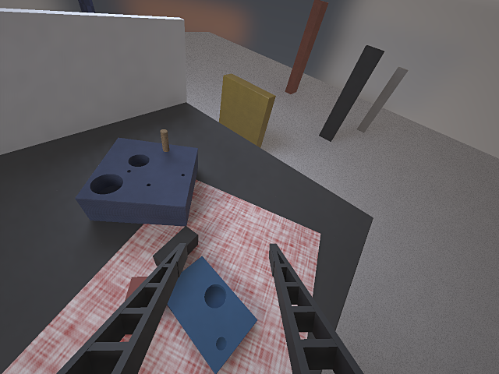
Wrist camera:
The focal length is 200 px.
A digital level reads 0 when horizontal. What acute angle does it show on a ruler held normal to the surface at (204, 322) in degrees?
approx. 90°

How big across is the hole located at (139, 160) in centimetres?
approx. 3.5 centimetres

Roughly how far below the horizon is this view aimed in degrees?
approx. 46°

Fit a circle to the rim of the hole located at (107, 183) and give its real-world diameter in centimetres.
approx. 4.5 centimetres

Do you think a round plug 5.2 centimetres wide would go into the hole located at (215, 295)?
no

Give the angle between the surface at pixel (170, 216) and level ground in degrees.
approx. 90°

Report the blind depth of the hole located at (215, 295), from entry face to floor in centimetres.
approx. 1.0 centimetres

